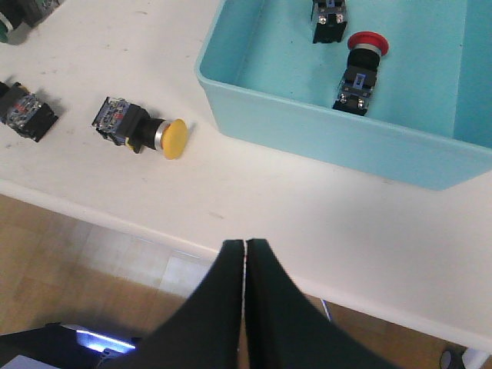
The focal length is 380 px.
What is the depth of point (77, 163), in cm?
37.3
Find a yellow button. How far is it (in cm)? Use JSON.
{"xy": [174, 137], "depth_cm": 35.6}
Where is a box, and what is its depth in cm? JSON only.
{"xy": [270, 81], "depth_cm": 40.3}
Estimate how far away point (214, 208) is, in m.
0.358
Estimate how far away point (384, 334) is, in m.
1.026
